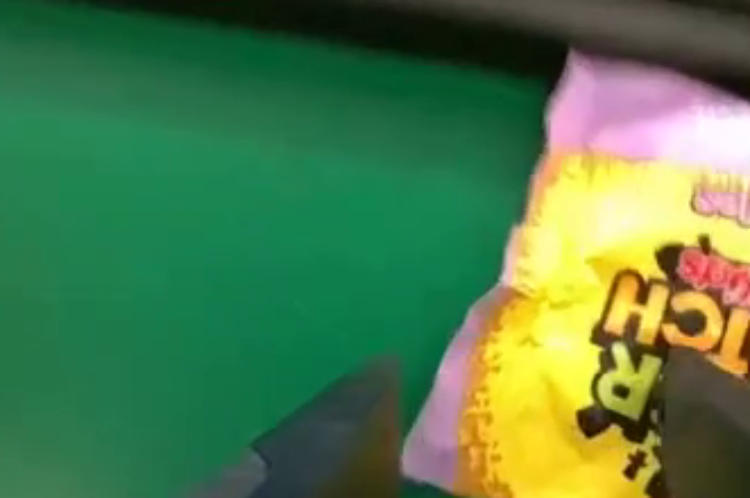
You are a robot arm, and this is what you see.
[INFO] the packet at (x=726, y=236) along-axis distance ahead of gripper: 1.6 cm.
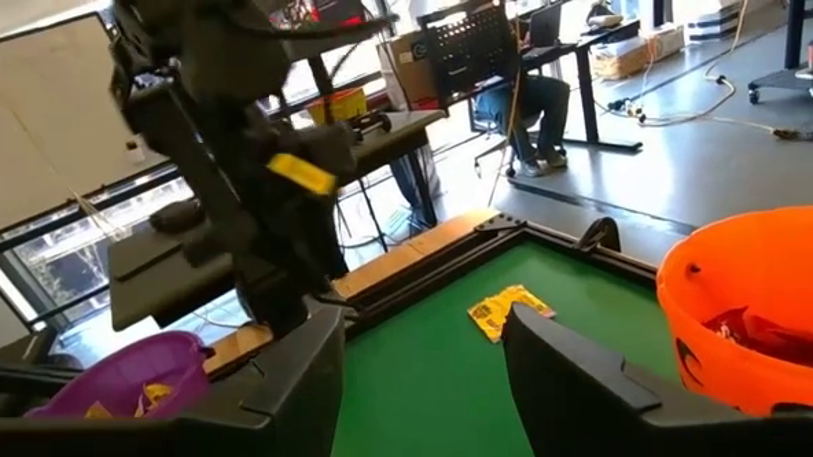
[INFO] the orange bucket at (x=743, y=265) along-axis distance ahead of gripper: 21.9 cm.
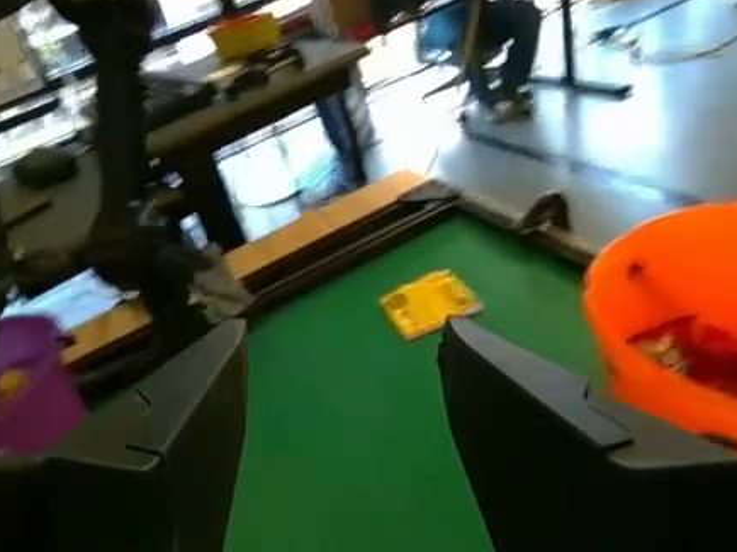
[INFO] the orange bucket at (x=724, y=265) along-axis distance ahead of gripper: 22.6 cm.
